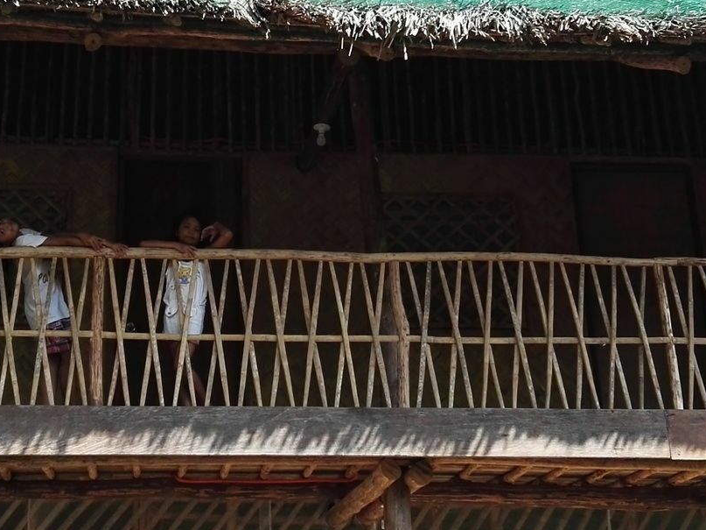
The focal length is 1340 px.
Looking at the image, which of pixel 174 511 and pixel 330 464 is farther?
pixel 174 511

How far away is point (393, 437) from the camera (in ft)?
21.7

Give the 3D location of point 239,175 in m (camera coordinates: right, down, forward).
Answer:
(-0.74, -0.58, 8.77)

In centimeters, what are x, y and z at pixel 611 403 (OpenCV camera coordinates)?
(123, 66, 679)

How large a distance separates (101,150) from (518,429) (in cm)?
337

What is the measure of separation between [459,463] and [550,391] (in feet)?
3.14

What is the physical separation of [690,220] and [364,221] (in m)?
3.02

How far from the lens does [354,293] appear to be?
8.59 metres

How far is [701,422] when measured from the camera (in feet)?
22.7

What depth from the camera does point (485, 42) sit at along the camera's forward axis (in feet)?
21.2

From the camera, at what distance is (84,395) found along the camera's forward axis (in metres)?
6.37

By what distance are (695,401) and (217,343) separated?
3015 mm

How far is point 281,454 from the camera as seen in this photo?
21.2 ft

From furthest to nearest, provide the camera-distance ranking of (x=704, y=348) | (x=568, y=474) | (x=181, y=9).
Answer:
(x=704, y=348), (x=568, y=474), (x=181, y=9)

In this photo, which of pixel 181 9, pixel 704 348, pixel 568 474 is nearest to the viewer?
pixel 181 9

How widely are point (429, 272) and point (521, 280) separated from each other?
44 cm

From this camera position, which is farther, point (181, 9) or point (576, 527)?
point (576, 527)

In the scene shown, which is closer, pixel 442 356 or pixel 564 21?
pixel 564 21

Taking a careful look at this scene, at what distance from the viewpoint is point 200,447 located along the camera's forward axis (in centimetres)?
639

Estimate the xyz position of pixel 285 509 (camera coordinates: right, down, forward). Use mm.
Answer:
(-429, 1503, 8506)

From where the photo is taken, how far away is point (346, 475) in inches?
303

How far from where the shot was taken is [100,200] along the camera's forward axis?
8.49 m

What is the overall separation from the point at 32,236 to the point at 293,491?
2.19 metres
